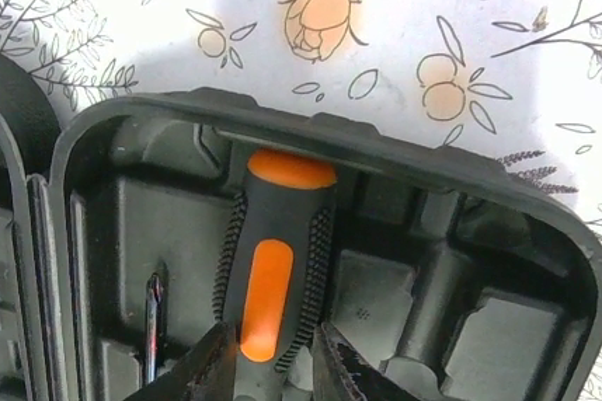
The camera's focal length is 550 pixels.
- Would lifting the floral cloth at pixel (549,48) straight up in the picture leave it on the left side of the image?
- no
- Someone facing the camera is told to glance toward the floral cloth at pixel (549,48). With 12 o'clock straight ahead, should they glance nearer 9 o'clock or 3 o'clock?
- 9 o'clock
